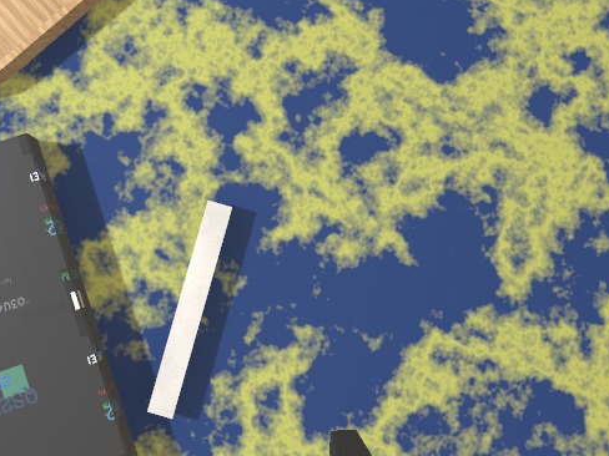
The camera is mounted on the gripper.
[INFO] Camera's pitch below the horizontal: 84°
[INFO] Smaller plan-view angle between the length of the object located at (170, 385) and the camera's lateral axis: 74°
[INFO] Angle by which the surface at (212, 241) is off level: 0°
